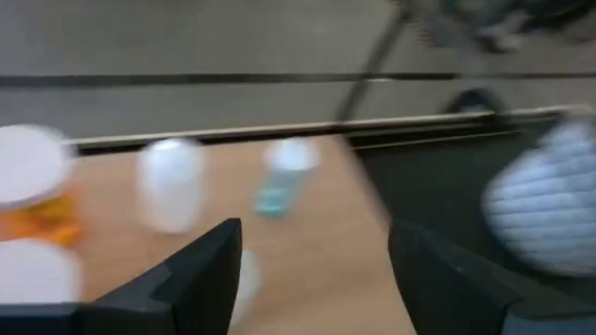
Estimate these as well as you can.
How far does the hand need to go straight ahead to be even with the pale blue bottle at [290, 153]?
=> 4.5 in.
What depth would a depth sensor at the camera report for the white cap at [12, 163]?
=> 6.2 in.
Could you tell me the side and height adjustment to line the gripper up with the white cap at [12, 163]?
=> Left: 5.4 in / up: 0.2 in.
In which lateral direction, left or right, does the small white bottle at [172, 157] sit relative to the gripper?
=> Left.
